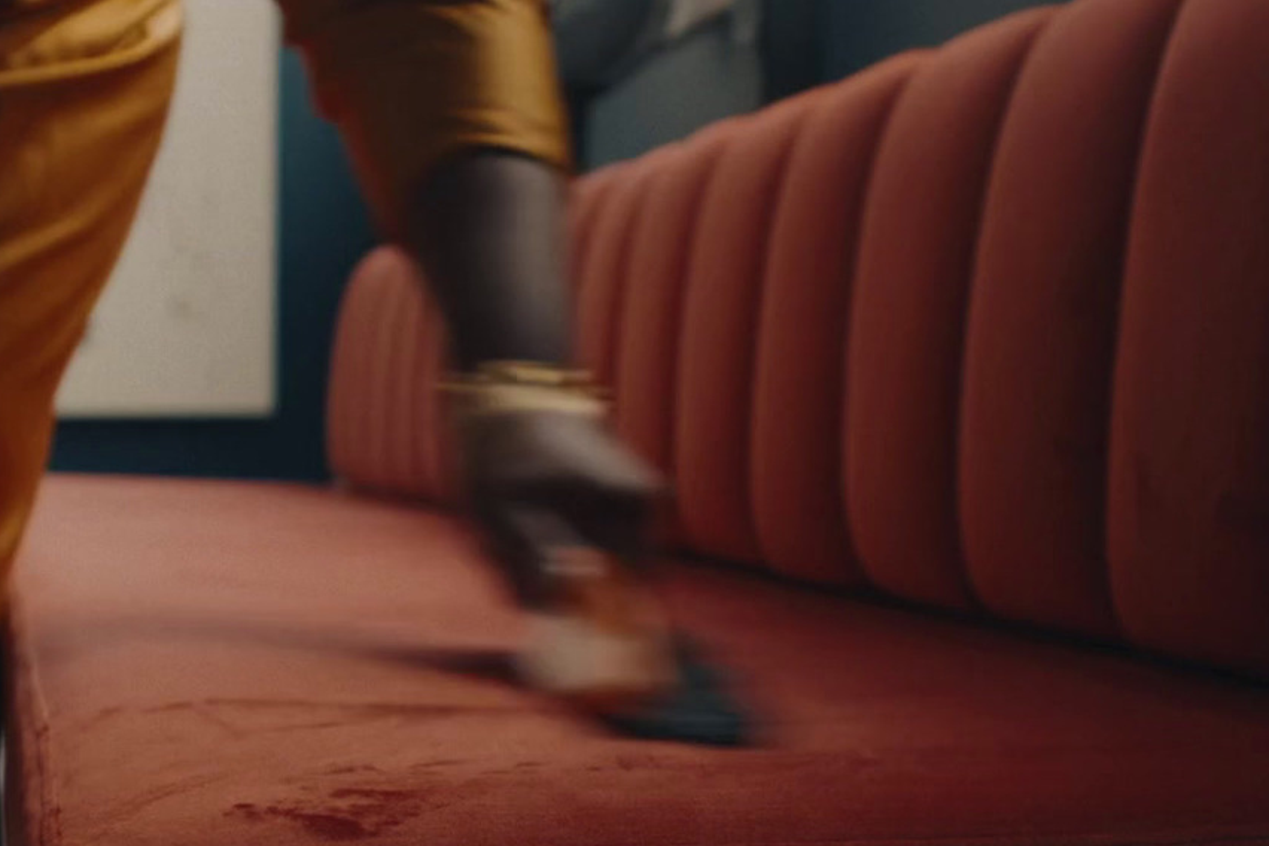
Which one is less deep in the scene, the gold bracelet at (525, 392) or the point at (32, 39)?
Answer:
The gold bracelet at (525, 392), I think.
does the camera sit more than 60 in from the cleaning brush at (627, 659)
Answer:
no
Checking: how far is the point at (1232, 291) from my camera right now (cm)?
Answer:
Maybe 93.7 cm.
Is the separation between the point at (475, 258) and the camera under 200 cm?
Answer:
yes
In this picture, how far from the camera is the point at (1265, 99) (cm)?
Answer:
Approximately 93.9 cm.
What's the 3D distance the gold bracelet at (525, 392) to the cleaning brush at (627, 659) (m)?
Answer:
roughly 0.108 m
